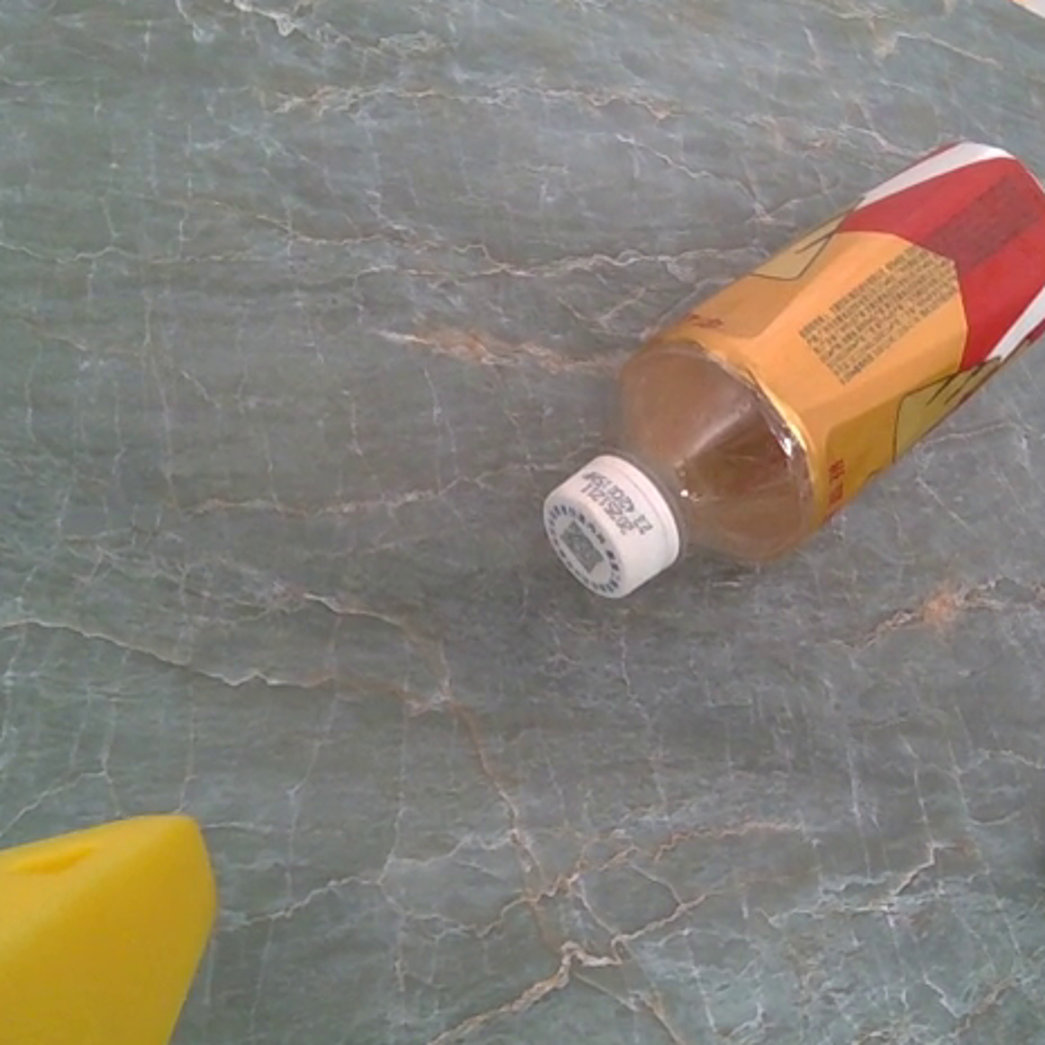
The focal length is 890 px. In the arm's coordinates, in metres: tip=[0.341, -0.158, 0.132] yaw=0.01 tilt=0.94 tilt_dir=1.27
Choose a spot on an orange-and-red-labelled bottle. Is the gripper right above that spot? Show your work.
Orange-and-red-labelled bottle: pixel (828, 376)
Where the gripper would land: (444, 901)
Gap right in the image ≈ 0.067 m
Gap up in the image ≈ 0.112 m
Image right, in the arm's axes = (cos(yaw), sin(yaw)) = (cos(0.01), sin(0.01)) = (1.000, 0.010)
Image up, in the arm's axes = (-sin(yaw), cos(yaw)) = (-0.010, 1.000)
Move = gap right × image right + gap up × image up = 0.067 × (1.000, 0.010) + 0.112 × (-0.010, 1.000) = (0.066, 0.113) m
Target = tip + move = (0.341, -0.158) + (0.066, 0.113) = (0.407, -0.045) m
Length of the move = √(0.066² + 0.113²) = 0.131 m
Lined up (within 0.02 m)? 0.131 ≥ 0.02, so no
